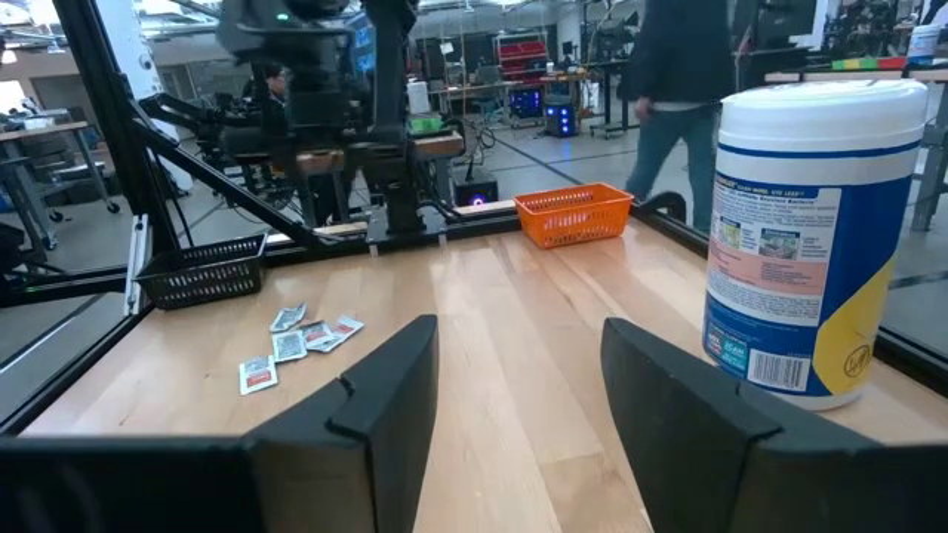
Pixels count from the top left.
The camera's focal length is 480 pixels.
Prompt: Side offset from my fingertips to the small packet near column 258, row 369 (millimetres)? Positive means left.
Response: +217

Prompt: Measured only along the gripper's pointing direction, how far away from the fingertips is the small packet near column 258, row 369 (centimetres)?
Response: 30.0

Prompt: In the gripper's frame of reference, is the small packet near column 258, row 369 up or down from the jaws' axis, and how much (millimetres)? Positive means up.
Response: -196

